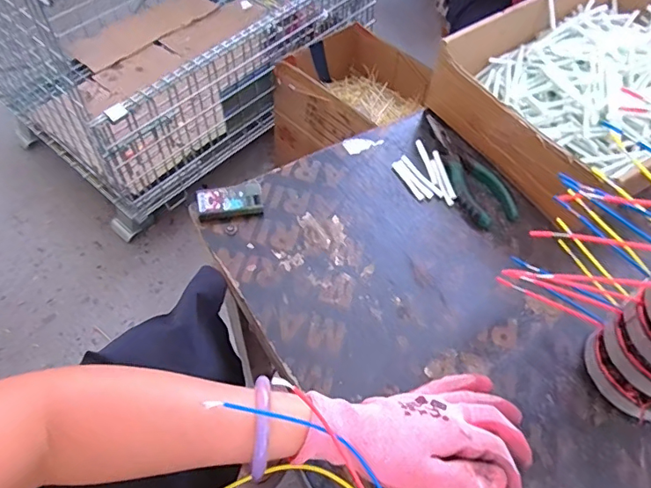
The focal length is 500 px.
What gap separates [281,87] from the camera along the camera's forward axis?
1126mm

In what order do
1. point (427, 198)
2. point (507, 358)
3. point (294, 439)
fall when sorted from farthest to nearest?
point (427, 198), point (507, 358), point (294, 439)

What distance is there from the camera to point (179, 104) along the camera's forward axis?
976 mm

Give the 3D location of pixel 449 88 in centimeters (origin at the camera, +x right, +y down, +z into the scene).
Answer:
(14.0, -17.7, 57.6)

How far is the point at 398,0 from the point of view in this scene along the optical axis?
208.4 centimetres

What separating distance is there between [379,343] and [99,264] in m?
0.881

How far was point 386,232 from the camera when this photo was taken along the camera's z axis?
0.521 metres

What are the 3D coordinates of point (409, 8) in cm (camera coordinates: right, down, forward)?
(34.6, -97.6, 209.4)

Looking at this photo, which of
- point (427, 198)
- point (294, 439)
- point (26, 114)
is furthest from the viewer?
point (26, 114)

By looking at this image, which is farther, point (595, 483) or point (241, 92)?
point (241, 92)

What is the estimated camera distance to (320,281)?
0.480 metres

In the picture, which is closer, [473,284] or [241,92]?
[473,284]

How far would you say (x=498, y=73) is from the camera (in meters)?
0.610

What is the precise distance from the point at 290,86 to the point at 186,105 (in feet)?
0.781

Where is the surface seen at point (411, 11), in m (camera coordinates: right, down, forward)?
(0.354, -0.963, 2.097)

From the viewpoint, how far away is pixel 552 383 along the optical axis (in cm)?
44.5

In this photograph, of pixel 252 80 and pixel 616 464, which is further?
pixel 252 80

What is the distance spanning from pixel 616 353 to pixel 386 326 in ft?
0.608

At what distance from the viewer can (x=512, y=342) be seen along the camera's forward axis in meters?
0.463

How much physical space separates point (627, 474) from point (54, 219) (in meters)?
1.232

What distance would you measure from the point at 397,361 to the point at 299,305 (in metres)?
0.101

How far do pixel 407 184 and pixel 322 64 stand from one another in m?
0.743

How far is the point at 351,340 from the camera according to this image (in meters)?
0.452
